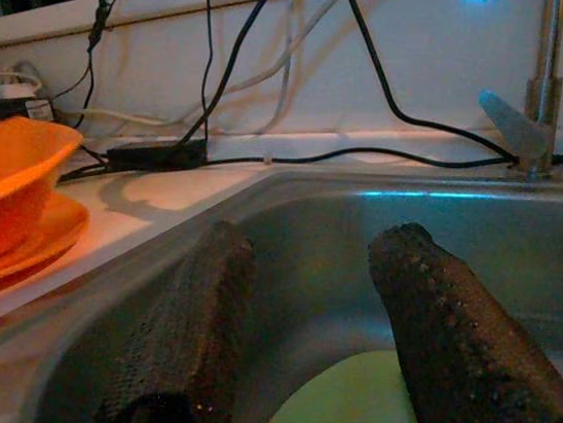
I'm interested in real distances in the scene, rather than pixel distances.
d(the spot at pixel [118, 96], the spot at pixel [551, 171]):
57.5 centimetres
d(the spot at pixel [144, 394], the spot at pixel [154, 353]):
0.6 centimetres
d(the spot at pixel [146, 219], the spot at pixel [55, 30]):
44.3 centimetres
